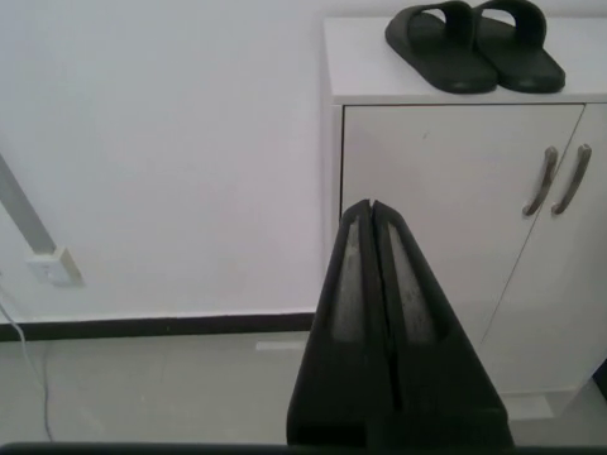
Query: Kindly provide the distance between the black slippers @ [478, 32] and the door handles @ [546, 180]. Round it.
Result: 0.18 m
Query: How much distance separates the camera from the door handles @ [546, 180]? Round it.
Result: 0.42 m
Query: Camera-to-black slippers @ [478, 32] range? Round it.
Result: 0.45 m
Query: Of the surface at [560, 72] and the surface at [186, 67], which is a longer way from the camera?
Result: the surface at [186, 67]
Query: Which is farther from the spot the photo was taken from, the surface at [37, 89] or the surface at [592, 147]?
Result: the surface at [37, 89]
Query: Between the surface at [5, 171] and the surface at [579, 101], what's closest to the camera?
Result: the surface at [579, 101]
Query: Let me know the depth of the surface at [309, 95]. Round it.
Result: 0.65 m
Query: What distance is there between the surface at [579, 101] and the surface at [37, 89]? Round it.
Result: 0.72 m
